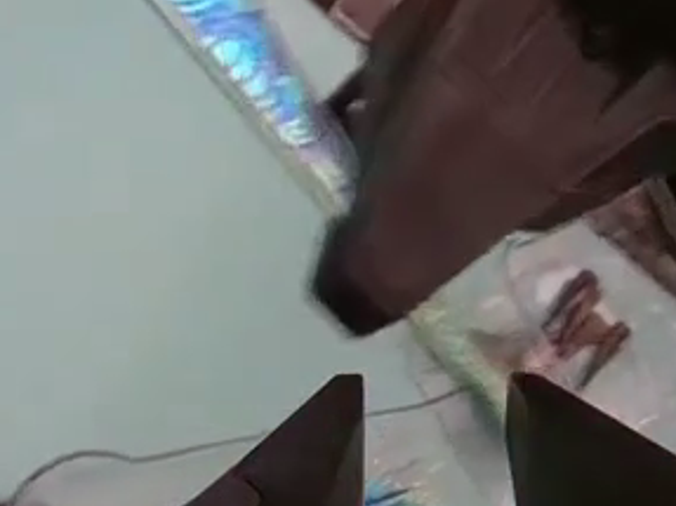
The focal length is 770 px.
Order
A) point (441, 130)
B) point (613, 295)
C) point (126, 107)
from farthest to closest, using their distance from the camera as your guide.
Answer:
point (613, 295) > point (126, 107) > point (441, 130)

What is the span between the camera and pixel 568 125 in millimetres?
117

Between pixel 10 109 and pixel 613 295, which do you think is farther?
pixel 613 295

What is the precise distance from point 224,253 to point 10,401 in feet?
0.485

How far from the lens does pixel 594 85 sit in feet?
0.392

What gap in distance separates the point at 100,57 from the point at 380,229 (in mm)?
404

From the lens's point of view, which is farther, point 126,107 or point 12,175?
point 126,107

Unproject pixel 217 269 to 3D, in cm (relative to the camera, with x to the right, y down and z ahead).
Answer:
(-6.8, 1.0, 43.7)

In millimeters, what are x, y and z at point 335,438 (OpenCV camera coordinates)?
(0, 20, 82)

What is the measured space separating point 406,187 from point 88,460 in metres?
0.282

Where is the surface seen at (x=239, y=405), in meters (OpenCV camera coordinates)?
(-0.051, 0.080, 0.398)

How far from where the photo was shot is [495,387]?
0.502 m

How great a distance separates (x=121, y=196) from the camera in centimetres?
42.5

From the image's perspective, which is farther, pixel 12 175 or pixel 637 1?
pixel 12 175

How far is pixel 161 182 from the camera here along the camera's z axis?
0.445 metres

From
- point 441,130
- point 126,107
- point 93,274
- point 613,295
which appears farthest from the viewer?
point 613,295

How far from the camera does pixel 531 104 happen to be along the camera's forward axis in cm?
11.6

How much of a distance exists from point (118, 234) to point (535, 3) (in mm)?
330

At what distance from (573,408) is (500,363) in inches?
17.14

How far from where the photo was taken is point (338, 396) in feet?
0.315

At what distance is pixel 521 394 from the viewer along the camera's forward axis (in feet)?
0.324

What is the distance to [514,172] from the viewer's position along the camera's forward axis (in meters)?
0.114
